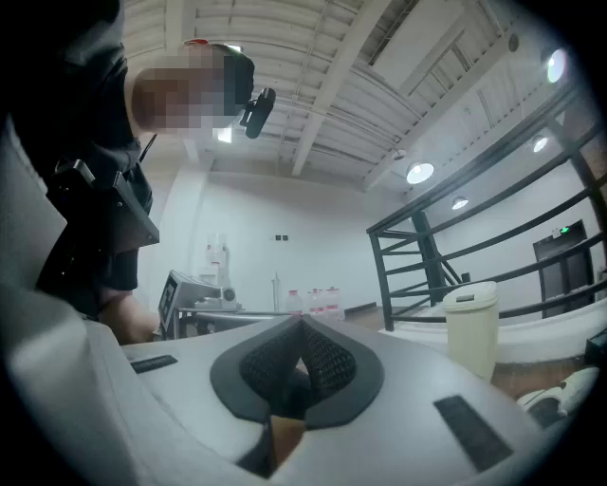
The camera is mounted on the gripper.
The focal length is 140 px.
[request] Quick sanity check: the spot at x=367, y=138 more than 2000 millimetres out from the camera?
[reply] yes
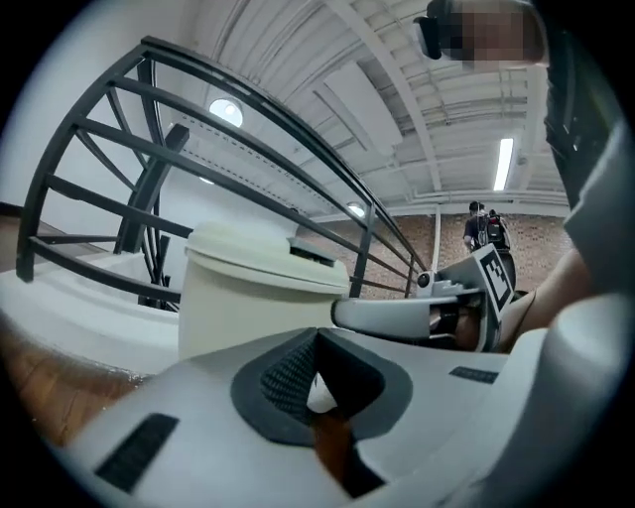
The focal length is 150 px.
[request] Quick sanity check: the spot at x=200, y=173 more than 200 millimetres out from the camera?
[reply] yes
